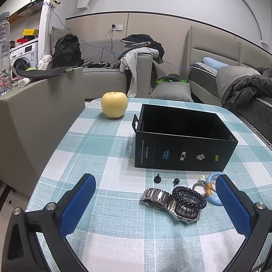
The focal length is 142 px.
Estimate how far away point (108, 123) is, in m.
0.359
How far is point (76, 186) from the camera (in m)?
0.083
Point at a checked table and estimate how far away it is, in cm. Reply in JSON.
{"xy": [99, 145], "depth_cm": 28.0}
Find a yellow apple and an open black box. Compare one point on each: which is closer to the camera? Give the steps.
Yellow apple: at (114, 104), depth ≈ 34.8 cm
Open black box: at (184, 141), depth ≈ 21.4 cm
Compare the depths: 21.4 < 34.8
Answer: open black box
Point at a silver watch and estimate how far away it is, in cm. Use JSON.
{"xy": [168, 203], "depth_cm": 17.0}
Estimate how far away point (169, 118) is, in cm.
31.7
